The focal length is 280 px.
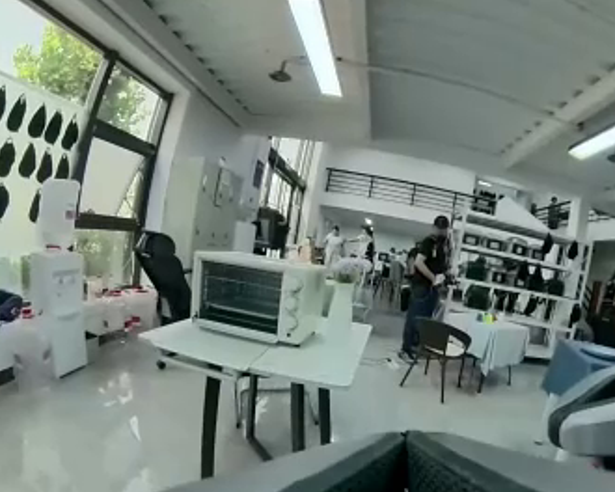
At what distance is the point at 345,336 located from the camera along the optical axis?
99.6 centimetres

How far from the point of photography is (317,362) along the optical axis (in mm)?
834

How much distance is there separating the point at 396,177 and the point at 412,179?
296 mm

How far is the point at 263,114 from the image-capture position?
4.338 m

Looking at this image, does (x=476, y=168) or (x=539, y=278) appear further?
(x=476, y=168)

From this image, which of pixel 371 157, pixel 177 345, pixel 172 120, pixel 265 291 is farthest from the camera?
pixel 371 157

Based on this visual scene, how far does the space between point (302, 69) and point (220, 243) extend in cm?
215.8

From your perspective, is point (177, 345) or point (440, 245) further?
point (440, 245)

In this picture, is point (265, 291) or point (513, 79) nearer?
point (265, 291)

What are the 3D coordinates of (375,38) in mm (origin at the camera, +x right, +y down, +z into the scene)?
(448, -1800, 2185)

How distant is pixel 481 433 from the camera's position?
4.678ft

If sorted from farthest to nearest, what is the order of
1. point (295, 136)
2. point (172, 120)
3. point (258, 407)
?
point (295, 136) → point (172, 120) → point (258, 407)

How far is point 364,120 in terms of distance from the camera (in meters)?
3.400

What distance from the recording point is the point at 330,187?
16.766 ft

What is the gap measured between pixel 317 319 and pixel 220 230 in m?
2.751

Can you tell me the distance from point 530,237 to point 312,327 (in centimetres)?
357.8

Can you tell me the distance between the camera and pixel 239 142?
179.02 inches

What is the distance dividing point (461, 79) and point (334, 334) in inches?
105.20

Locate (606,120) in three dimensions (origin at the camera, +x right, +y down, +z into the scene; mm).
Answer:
(2686, -1437, 1684)

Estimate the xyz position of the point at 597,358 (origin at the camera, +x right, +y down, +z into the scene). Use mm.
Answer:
(1438, 535, 848)

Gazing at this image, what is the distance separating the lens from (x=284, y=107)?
398.3 centimetres

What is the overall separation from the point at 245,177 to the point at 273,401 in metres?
3.827

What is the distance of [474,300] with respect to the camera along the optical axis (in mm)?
3216
